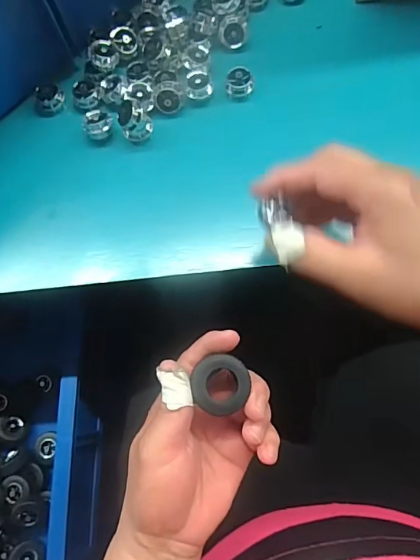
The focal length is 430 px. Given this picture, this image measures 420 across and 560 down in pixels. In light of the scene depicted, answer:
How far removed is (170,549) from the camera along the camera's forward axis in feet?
0.883

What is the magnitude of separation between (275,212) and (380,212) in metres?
0.060

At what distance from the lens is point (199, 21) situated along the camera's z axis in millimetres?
377

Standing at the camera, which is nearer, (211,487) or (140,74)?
(211,487)

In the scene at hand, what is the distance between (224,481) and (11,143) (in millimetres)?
323

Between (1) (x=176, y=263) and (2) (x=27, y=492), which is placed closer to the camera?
(1) (x=176, y=263)

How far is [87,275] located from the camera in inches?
12.69

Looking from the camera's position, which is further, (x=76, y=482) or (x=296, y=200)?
(x=76, y=482)

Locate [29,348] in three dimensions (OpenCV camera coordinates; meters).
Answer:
(-0.231, 0.088, 0.555)

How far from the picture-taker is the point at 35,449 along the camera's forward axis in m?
0.516

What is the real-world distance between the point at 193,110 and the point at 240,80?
0.045m

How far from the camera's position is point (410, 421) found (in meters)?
0.462

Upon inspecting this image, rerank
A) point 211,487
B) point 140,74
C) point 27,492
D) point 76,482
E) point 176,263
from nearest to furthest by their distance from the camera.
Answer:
point 211,487, point 176,263, point 140,74, point 76,482, point 27,492

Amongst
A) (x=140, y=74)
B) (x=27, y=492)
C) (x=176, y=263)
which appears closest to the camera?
(x=176, y=263)

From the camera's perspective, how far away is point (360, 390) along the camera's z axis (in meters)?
0.505

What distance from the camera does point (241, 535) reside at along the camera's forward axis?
0.361m

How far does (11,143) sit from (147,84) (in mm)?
129

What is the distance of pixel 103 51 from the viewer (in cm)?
36.9

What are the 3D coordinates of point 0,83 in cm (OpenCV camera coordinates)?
(-17.4, -16.3, 36.1)

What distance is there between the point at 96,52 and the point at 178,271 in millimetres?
202

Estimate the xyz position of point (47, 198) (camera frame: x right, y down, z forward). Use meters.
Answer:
(-0.135, -0.067, 0.359)

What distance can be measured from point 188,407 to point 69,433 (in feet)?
0.716

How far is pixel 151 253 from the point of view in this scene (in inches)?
13.25
